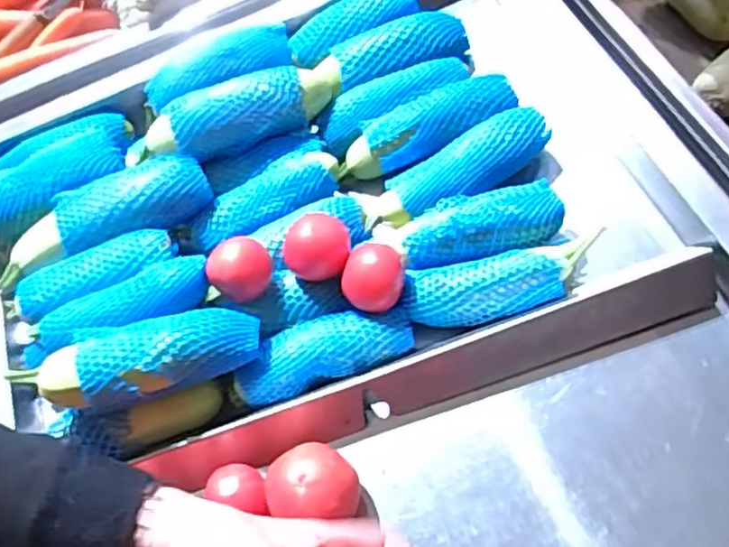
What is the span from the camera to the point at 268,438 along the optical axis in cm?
66.7

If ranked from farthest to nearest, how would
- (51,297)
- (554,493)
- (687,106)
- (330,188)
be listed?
(687,106) > (330,188) > (51,297) > (554,493)

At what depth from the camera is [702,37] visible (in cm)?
98.0

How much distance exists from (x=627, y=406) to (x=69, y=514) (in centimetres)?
50.6

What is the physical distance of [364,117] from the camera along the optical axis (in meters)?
0.809

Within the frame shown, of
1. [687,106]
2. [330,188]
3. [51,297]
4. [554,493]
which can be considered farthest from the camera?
[687,106]

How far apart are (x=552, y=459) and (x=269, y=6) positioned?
696 mm

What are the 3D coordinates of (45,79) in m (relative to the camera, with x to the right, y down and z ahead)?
(-0.452, -0.274, 0.955)

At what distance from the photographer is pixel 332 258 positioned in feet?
2.230

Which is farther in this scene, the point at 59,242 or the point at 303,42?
the point at 303,42

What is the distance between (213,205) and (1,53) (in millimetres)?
466

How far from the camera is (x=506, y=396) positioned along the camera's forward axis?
26.61 inches

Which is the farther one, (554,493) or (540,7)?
(540,7)

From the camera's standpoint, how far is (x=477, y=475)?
64.9 centimetres

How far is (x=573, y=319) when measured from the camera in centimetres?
66.6

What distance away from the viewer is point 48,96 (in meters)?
0.949

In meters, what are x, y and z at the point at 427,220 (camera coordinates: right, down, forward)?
(0.066, -0.056, 0.727)

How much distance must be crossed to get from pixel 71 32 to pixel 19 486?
819 mm

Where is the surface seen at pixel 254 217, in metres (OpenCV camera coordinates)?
(-0.124, -0.064, 0.770)

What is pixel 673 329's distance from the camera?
2.249 ft

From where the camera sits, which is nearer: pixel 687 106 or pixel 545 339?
pixel 545 339

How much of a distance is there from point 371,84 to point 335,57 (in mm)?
63

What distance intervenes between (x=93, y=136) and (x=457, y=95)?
0.426m
